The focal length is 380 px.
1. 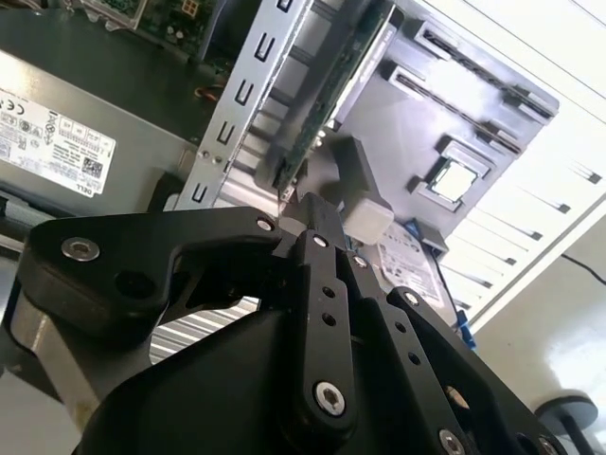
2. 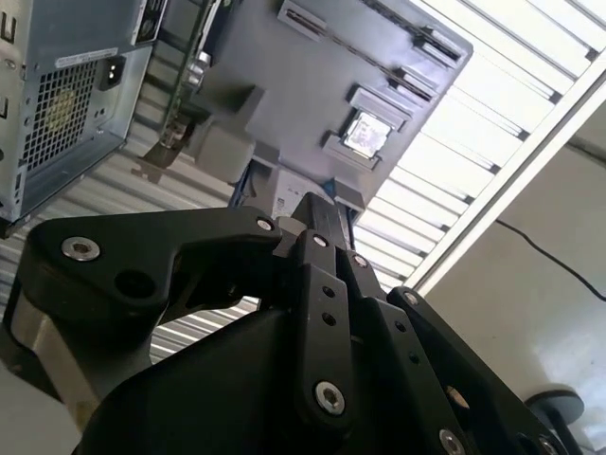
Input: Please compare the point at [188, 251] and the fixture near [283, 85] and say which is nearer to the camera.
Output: the point at [188, 251]
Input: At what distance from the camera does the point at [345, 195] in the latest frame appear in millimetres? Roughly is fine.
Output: 350 millimetres
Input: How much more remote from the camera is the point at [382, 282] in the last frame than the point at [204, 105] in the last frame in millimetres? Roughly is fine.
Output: 116 millimetres
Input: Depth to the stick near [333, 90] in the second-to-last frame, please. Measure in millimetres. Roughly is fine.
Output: 274 millimetres
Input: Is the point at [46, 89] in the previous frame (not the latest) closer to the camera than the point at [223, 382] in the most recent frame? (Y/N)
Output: N
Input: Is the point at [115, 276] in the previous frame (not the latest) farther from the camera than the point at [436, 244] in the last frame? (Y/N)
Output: N
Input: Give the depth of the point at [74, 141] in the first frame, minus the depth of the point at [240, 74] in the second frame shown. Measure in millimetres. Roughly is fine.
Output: -119 millimetres
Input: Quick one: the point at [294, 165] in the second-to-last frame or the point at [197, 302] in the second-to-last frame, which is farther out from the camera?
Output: the point at [294, 165] in the second-to-last frame
